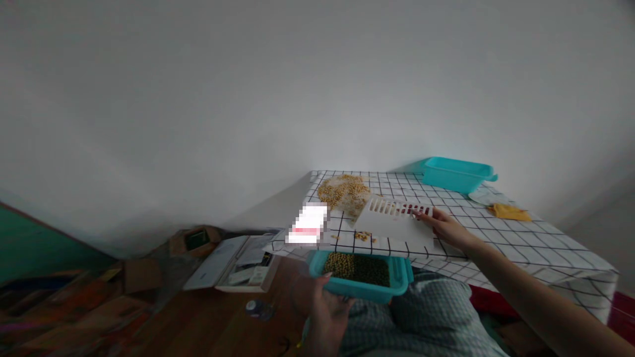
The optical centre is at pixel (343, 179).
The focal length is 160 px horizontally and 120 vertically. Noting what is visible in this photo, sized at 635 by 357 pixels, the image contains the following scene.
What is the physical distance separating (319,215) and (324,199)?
0.101 meters

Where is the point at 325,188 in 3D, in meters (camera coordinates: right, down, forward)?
(-0.063, 0.041, 0.544)

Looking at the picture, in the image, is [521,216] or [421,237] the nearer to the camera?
[421,237]

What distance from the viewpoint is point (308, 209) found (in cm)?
41.7

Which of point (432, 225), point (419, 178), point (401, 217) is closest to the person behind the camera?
point (432, 225)

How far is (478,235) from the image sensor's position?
14.58 inches

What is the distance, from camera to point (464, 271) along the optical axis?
1.355ft

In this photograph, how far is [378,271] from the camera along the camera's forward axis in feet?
1.272

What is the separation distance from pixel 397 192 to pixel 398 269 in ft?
0.966

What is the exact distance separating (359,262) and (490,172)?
53.4 centimetres

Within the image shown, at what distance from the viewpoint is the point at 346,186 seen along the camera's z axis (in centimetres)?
54.3

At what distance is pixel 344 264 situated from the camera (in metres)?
0.402

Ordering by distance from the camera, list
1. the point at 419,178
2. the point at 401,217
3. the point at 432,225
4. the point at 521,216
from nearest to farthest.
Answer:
the point at 432,225 → the point at 401,217 → the point at 521,216 → the point at 419,178

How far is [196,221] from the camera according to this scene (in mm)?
1137

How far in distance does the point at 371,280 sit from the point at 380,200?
242mm

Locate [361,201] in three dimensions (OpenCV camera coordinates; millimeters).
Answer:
(51, 84, 454)

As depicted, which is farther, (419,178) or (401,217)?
(419,178)

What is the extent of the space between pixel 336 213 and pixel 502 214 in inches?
17.75

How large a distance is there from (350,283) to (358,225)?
142 mm

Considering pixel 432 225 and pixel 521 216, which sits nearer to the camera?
pixel 432 225

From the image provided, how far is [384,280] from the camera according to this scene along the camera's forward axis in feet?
1.198

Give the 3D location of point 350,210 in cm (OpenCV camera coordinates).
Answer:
(1.9, 11.3, 44.0)

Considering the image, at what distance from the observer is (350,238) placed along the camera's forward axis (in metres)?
0.356
